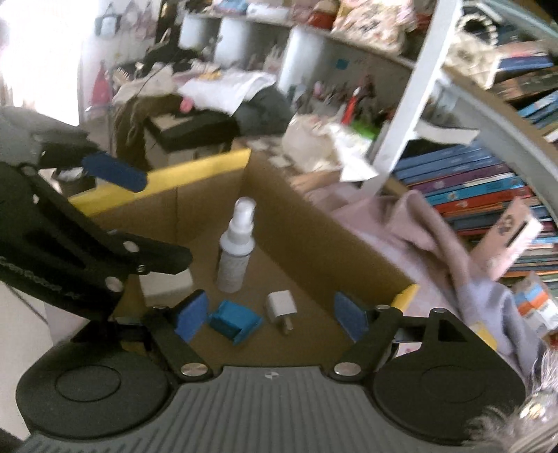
[request] Which is closer to the camera if you compare the point at column 138, row 73 and the blue packet @ column 235, row 321?
[reply] Measured from the camera, the closer of the point at column 138, row 73 and the blue packet @ column 235, row 321 is the blue packet @ column 235, row 321.
[request] Need depth of the white block @ column 167, row 284 from the camera.
[reply] From the viewpoint of this photo, the white block @ column 167, row 284 is 233mm away.
[request] Say how far the plug @ column 280, row 308 is from the blue packet @ column 235, row 321.
[reply] Straight-line distance, the plug @ column 280, row 308 to the blue packet @ column 235, row 321: 49mm.
[request] Has the point at column 359, row 308 got more than 70mm of space between it and the camera? True or false?
[reply] true
[request] I'd like the distance from the camera to the point at column 487, row 166.
[reply] The image puts the point at column 487, row 166 at a depth of 379mm.
